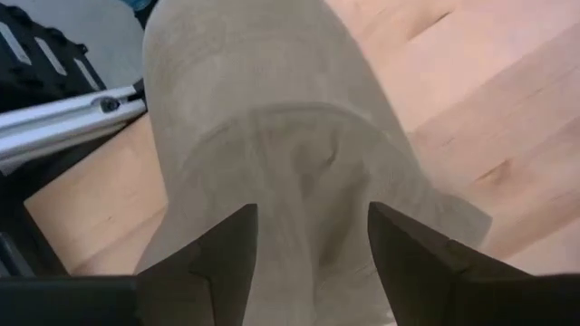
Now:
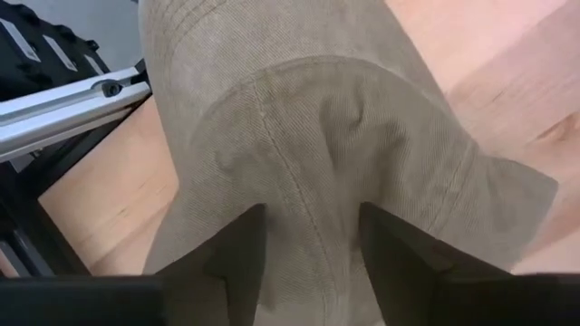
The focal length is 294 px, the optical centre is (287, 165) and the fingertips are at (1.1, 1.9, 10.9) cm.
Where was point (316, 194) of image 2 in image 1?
[288, 218]
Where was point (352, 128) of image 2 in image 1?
[325, 165]
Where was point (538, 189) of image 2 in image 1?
[475, 223]
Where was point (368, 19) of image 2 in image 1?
[348, 71]
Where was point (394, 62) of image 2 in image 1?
[366, 109]
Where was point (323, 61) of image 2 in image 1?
[306, 106]
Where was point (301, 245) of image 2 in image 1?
[276, 261]
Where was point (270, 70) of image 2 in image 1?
[260, 109]
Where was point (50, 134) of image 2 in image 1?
[44, 145]
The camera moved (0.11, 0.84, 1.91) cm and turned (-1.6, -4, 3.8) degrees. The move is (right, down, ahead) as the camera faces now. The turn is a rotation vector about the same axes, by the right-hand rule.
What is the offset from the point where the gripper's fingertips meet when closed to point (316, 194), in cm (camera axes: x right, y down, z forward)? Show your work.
In image 1: (288, 218)
Lens distortion: small
Without the rotation = (288, 218) rotated by (1.6, 4, -3.8) degrees = (312, 209)
Disparity in y = 209 − 194 = 15 px
Pixels from centre = 209 − 165 = 44 px
Depth = (focal length × move down − pixels from centre × move ahead) / disparity = (294 × 0.84 − 44 × 1.91) / 15 = (246.96 − 84.04) / 15 = 162.92 / 15 = 10.9 cm
Right of the camera = (x − centre x) × depth / focal length = (316 − 287) × 10.9 / 294 = 1.1 cm
Down from the camera = (y − centre y) × depth / focal length = (194 − 165) × 10.9 / 294 = 1.1 cm
Offset = (right, down, depth) − fingertips = (1.1, 1.1, 10.9) − (1.1, 1.9, 10.9) = (0.0, -0.8, 0.0) cm
If I closed now, would that point be between the fingertips? yes
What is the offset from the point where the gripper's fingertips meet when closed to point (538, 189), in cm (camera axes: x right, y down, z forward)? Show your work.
In image 1: (475, 223)
Lens distortion: small
Without the rotation = (475, 223) rotated by (1.6, 4, -3.8) degrees = (508, 203)
Disparity in x = 508 − 538 = -30 px
Pixels from centre = 508 − 287 = 221 px
Depth = (focal length × move right − pixels from centre × move ahead) / disparity = (294 × 0.11 − 221 × 1.91) / (-30) = (32.34 − 422.11) / (-30) = -389.77 / (-30) = 13.0 cm
Right of the camera = (x − centre x) × depth / focal length = (538 − 287) × 13.0 / 294 = 11.1 cm
Down from the camera = (y − centre y) × depth / focal length = (189 − 165) × 13.0 / 294 = 1.1 cm
Offset = (right, down, depth) − fingertips = (11.1, 1.1, 13.0) − (1.1, 1.9, 10.9) = (10.0, -0.8, 2.1) cm
If I closed now, would that point be between the fingertips? no
